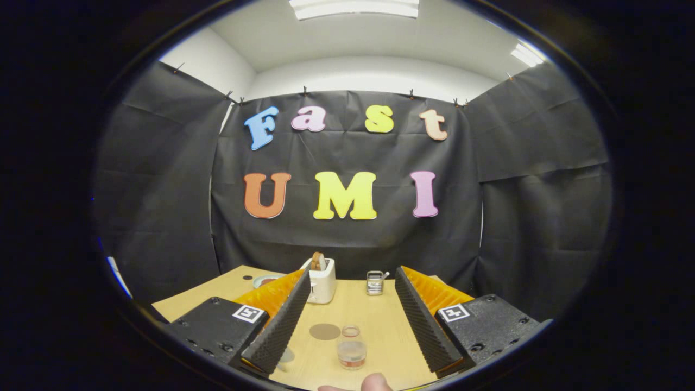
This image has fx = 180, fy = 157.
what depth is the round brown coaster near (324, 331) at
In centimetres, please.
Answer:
It's about 38.8 cm away.
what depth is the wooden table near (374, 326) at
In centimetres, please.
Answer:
It's about 41.7 cm away.
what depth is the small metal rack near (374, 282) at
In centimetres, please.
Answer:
It's about 66.9 cm away.
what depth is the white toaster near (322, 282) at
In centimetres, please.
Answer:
It's about 56.2 cm away.
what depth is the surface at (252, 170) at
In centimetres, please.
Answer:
It's about 101.2 cm away.
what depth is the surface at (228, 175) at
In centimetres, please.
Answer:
It's about 98.1 cm away.
